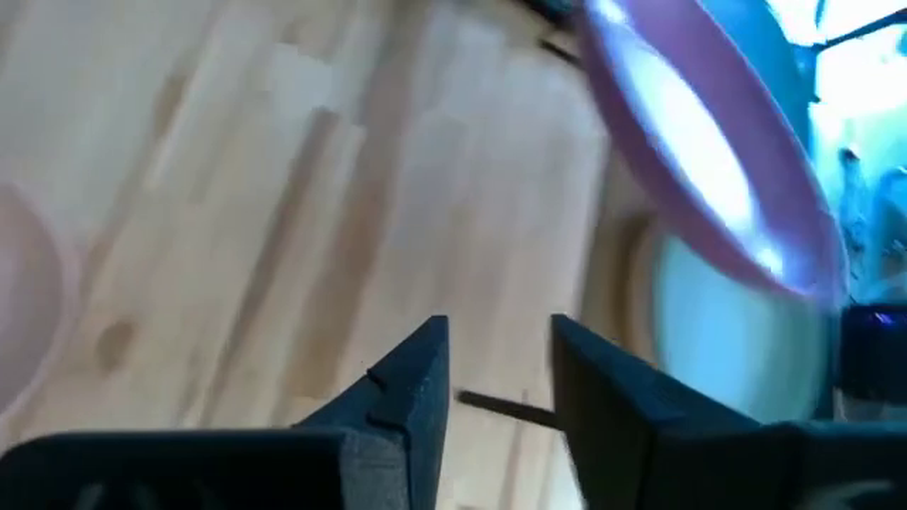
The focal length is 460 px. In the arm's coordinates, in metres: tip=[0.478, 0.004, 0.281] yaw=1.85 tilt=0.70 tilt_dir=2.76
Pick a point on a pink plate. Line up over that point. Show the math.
Pink plate: at (723, 136)
Going straight down, the gripper lands at: (307, 336)
Gap right in the picture ≈ 0.194 m
Gap up in the picture ≈ 0.116 m
Picture right, in the arm's axes = (cos(yaw), sin(yaw)) = (cos(1.85), sin(1.85)) = (-0.276, 0.961)
Picture up, in the arm's axes = (-sin(yaw), cos(yaw)) = (-0.961, -0.276)
Move = gap right × picture right + gap up × picture up = 0.194 × (-0.276, 0.961) + 0.116 × (-0.961, -0.276) = (-0.165, 0.154) m
Goal = tip + move = (0.478, 0.004) + (-0.165, 0.154) = (0.313, 0.158) m
Distance to move = √((-0.165)² + 0.154²) = 0.226 m
Lined up already (within 0.02 m)? 0.226 ≥ 0.02, so no
